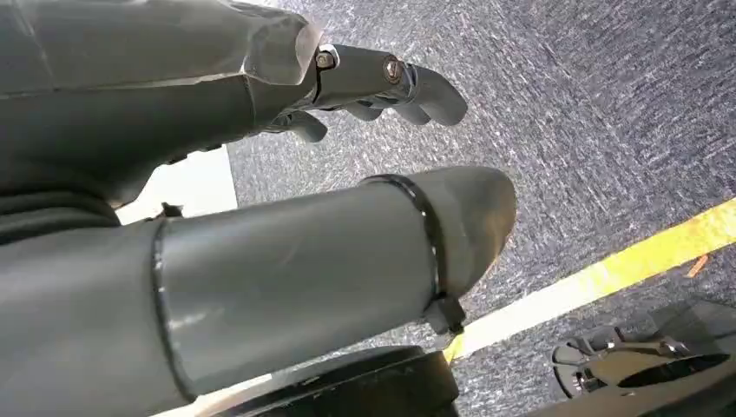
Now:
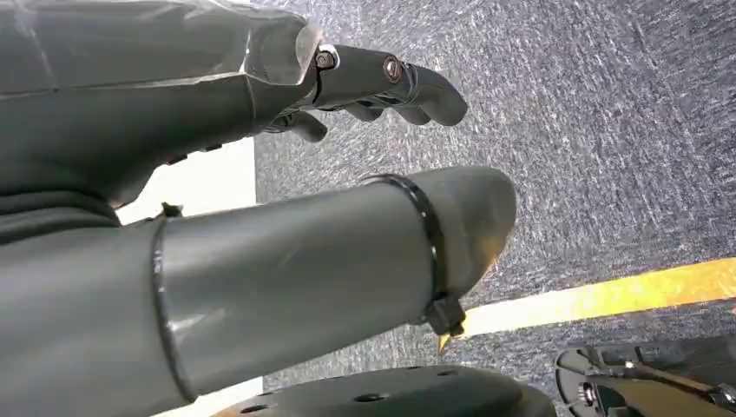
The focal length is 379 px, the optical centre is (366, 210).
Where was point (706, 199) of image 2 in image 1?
[639, 180]
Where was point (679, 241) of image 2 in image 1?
[628, 221]
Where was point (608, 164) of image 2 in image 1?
[553, 166]
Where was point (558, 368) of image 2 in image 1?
[555, 365]
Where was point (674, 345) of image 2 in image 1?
[649, 318]
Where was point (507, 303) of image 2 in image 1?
[496, 313]
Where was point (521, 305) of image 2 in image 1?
[509, 312]
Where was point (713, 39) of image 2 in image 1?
[607, 45]
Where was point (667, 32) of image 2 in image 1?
[570, 46]
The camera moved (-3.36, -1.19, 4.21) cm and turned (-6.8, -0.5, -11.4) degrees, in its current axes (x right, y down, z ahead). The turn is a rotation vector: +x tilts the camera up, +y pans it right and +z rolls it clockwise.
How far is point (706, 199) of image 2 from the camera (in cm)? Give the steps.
In image 1: (639, 180)
Lens distortion: small
Without the rotation = (639, 180) rotated by (6.8, 0.5, 11.4) degrees = (651, 190)
Disparity in x = 651 - 706 = -55 px
Pixels from centre = 651 - 366 = 285 px
Depth = (focal length × move right - pixels from centre × move ahead) / disparity = (379 × (-3.36) - 285 × 4.21) / (-55) = (-1273.44 - 1199.85) / (-55) = -2473.29 / (-55) = 45.0 cm
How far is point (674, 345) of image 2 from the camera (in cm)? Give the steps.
In image 1: (649, 318)
Lens distortion: small
Without the rotation = (649, 318) rotated by (6.8, 0.5, 11.4) degrees = (622, 324)
Disparity in x = 622 - 674 = -52 px
Pixels from centre = 622 - 366 = 256 px
Depth = (focal length × move right - pixels from centre × move ahead) / disparity = (379 × (-3.36) - 256 × 4.21) / (-52) = (-1273.44 - 1077.76) / (-52) = -2351.2 / (-52) = 45.2 cm
